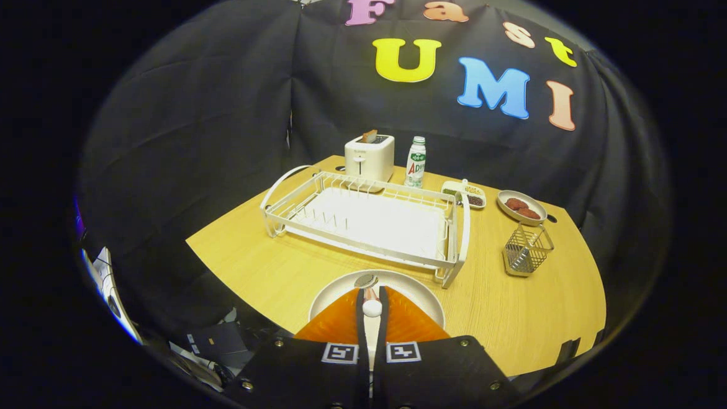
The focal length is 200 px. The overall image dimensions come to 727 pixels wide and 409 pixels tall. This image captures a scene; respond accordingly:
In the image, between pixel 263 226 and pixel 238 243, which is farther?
pixel 263 226

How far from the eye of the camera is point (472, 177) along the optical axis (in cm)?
85.0

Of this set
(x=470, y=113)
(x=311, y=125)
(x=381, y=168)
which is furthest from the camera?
(x=311, y=125)

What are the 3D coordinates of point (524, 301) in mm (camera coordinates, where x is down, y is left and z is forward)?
(203, -292, 239)

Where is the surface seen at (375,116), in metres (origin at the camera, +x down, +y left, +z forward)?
(-0.473, -0.050, 0.868)

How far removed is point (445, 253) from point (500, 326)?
20.7 centimetres

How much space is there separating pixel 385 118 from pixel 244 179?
744mm

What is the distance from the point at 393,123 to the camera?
86.0cm

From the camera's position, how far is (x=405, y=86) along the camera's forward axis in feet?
2.49

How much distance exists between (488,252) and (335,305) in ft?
1.32

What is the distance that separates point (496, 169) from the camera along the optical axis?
0.79m

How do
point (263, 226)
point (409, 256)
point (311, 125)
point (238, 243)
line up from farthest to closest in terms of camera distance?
point (311, 125)
point (263, 226)
point (238, 243)
point (409, 256)

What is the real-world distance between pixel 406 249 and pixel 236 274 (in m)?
0.35

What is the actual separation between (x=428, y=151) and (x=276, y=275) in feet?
2.71

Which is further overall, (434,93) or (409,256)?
(434,93)

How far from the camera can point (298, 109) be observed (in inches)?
36.68

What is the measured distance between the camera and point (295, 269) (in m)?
0.34

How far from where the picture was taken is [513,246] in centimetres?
35.1

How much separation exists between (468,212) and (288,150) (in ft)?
3.32

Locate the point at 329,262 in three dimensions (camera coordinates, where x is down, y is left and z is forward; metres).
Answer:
(0.125, 0.065, 0.367)

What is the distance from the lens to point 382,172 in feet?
1.92

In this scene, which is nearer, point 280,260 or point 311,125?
point 280,260

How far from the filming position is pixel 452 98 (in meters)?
0.72
